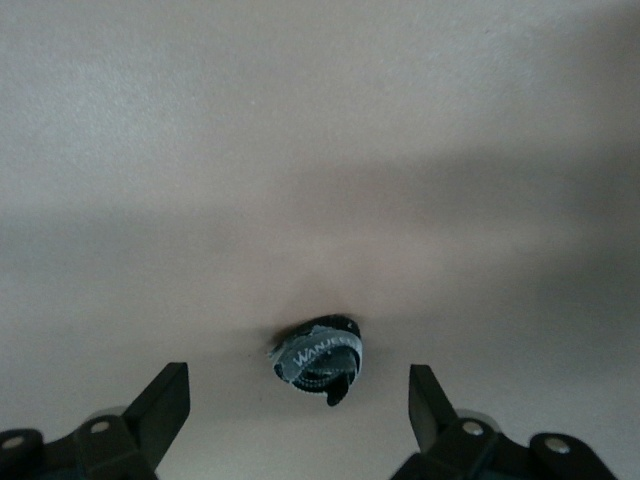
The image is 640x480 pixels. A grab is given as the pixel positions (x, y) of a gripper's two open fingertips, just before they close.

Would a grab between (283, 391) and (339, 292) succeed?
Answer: Yes

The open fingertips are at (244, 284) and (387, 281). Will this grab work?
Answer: No

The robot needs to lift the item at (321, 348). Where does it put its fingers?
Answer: [[247, 346], [384, 345]]

